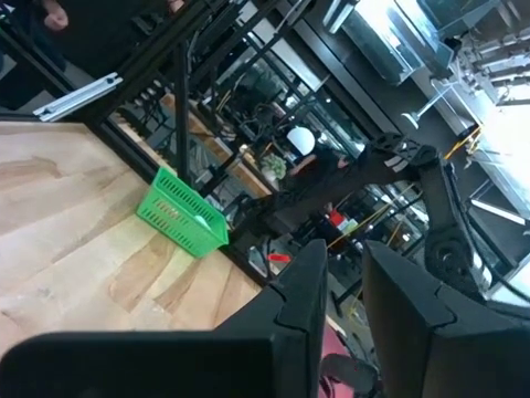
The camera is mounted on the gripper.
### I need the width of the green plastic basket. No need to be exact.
144 millimeters.

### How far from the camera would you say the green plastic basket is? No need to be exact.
561 millimeters.

